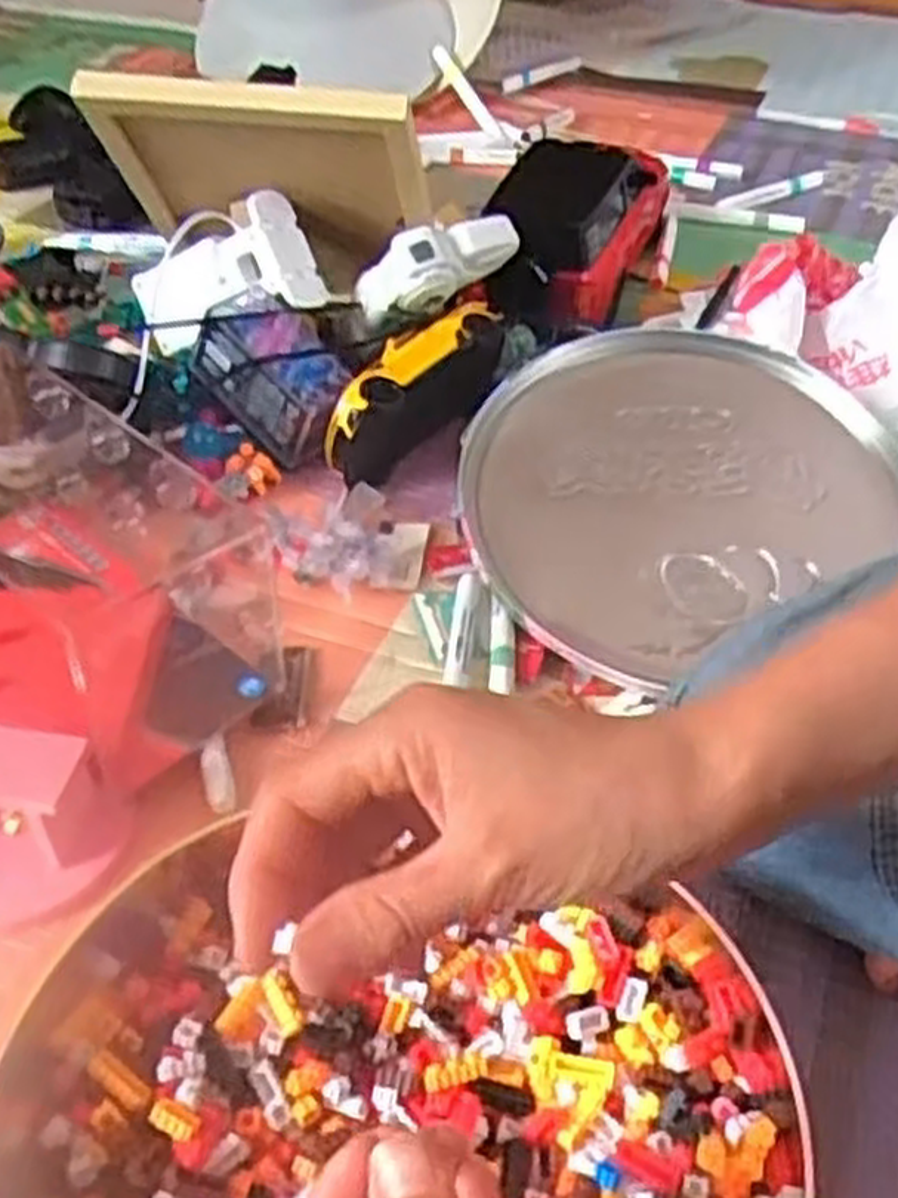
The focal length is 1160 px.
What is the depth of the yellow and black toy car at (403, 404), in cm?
68.9
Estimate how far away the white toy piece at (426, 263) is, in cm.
69.4
